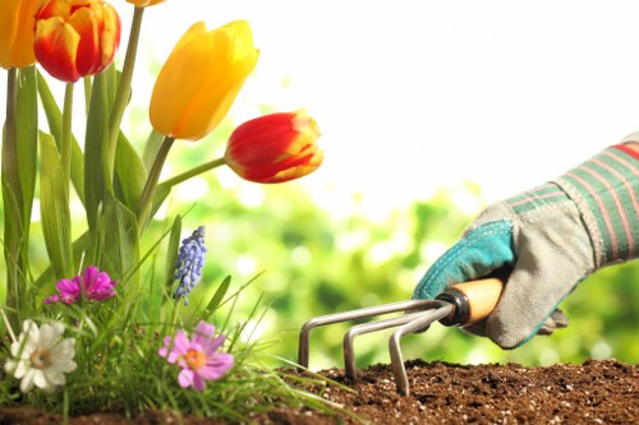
1. What's the as-the-crow-flies distance from the garden hand fork @ (408, 323) to the green leaf @ (27, 138)? A rough figure will do.
About 23 centimeters.
2. The flower stalk @ (122, 97) — depth? A rough figure will do.
About 75 centimeters.
3. If I'm looking through this camera, how far away is the metal tine @ (354, 317)? A rough figure will do.
About 77 centimeters.
4. Could you check which is nearer to the camera, the point at (582, 227) or the point at (84, 22)?
The point at (84, 22).
